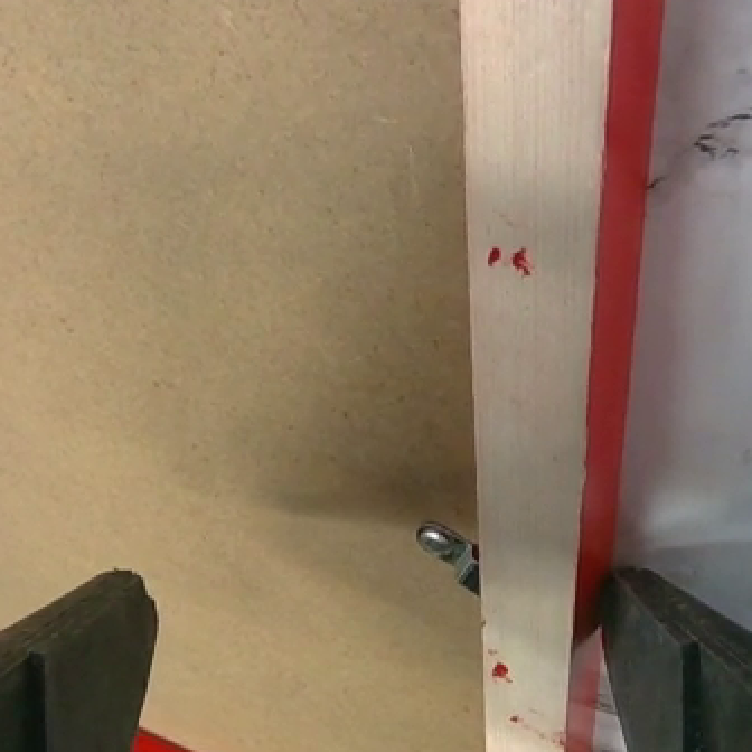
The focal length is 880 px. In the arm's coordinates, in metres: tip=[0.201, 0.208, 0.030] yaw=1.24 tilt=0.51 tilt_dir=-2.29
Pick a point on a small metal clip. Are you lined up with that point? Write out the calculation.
Small metal clip: at (439, 540)
Spot straight below the gripper: (415, 537)
Error right in the image: about 0.005 m
Error up in the image: about 0.002 m
Image right, in the arm's axes = (cos(yaw), sin(yaw)) = (cos(1.24), sin(1.24)) = (0.325, 0.946)
Image up, in the arm's axes = (-sin(yaw), cos(yaw)) = (-0.946, 0.325)
Move = error right * image right + error up * image up = 0.005 * (0.325, 0.946) + 0.002 * (-0.946, 0.325) = (0.000, 0.005) m
Target = tip + move = (0.201, 0.208) + (0.000, 0.005) = (0.201, 0.213) m
Distance to move = sqrt(0.000^2 + 0.005^2) = 0.005 m
Lined up (within 0.02 m)? 0.005 < 0.02, so yes
